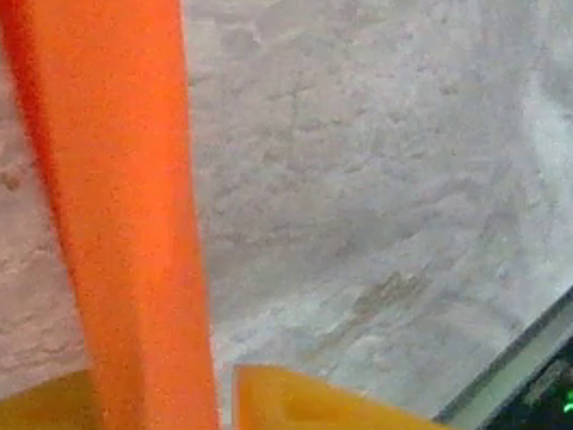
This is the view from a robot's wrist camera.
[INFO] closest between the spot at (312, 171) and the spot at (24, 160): the spot at (24, 160)
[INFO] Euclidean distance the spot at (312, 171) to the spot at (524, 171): 0.15 m
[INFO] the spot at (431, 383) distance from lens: 0.34 m
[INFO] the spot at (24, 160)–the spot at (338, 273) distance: 0.12 m
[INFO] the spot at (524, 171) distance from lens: 0.34 m
